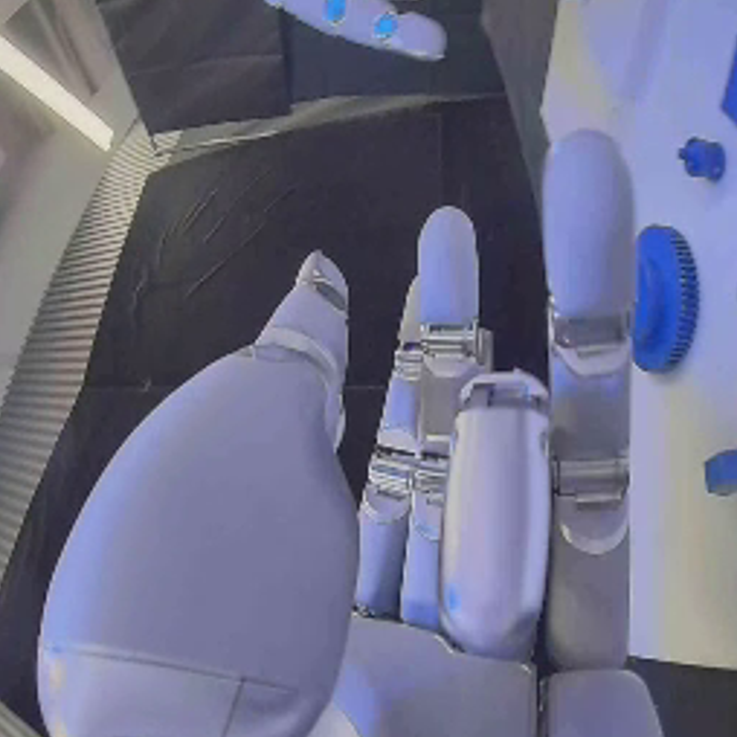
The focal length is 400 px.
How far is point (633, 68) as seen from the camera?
17.0 centimetres

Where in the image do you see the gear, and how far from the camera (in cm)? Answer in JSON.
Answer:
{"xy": [665, 297], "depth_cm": 15.9}

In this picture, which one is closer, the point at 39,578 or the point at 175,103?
the point at 39,578

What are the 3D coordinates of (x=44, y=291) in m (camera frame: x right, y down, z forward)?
(-1.381, -0.284, 1.337)

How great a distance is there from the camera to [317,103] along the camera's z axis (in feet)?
4.02

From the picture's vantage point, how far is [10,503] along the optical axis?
95.4 cm

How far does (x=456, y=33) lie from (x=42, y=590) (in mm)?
1715

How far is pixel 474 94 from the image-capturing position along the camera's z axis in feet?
3.81

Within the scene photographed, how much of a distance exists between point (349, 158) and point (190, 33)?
0.64 meters

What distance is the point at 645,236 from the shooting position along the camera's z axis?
17.6 cm

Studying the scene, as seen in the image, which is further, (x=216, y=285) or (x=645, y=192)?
(x=216, y=285)

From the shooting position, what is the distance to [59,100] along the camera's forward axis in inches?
49.73

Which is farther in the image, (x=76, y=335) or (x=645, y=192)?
(x=76, y=335)

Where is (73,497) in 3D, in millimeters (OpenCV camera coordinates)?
(-776, 271, 842)

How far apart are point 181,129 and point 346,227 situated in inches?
32.02

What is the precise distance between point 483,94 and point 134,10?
1164 millimetres

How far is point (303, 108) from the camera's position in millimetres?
1239

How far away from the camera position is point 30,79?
3.647 feet
